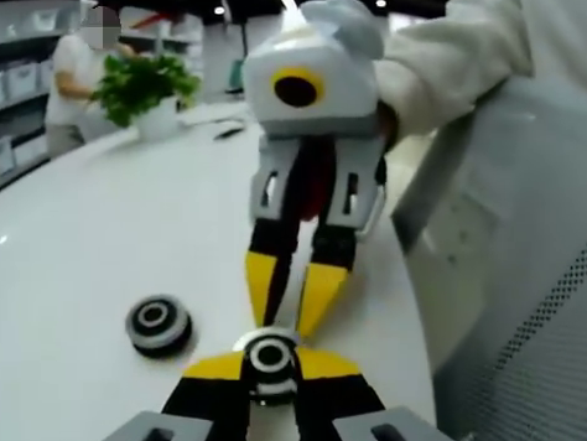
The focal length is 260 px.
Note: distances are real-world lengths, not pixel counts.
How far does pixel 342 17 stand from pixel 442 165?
0.19m

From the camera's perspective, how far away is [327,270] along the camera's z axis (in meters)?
0.14

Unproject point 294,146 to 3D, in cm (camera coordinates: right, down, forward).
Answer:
(0.1, -4.9, 16.9)

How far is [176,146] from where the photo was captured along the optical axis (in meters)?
0.60

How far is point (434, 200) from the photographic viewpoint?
0.26 m

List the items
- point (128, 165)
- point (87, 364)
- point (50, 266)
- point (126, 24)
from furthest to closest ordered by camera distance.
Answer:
point (126, 24)
point (128, 165)
point (50, 266)
point (87, 364)

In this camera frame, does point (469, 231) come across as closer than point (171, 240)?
Yes

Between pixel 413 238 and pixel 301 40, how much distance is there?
235 mm

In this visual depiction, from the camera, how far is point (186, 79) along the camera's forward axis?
0.67 metres

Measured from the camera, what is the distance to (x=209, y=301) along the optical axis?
0.576 ft

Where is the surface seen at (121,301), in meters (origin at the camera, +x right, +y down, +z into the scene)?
(-0.133, 0.064, 0.167)

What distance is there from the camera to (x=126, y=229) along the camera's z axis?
25.9 cm

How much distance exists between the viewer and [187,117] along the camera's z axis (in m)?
1.10

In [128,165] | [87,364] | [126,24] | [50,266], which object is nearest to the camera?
[87,364]

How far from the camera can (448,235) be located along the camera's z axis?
0.739 ft

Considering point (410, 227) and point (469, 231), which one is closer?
point (469, 231)

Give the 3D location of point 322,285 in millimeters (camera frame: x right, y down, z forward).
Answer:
(16, 34, 137)

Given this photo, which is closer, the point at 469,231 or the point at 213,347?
the point at 213,347

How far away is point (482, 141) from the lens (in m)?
0.20

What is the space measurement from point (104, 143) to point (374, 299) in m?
1.17

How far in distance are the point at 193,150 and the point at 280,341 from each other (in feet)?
1.72

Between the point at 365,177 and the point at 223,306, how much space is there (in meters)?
0.13

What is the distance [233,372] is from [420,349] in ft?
0.39
